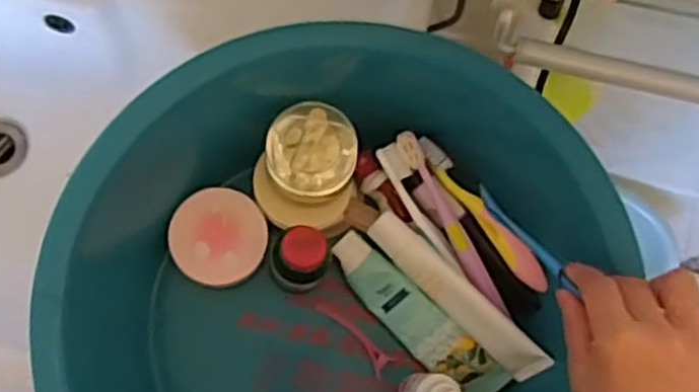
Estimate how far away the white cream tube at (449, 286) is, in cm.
55.1
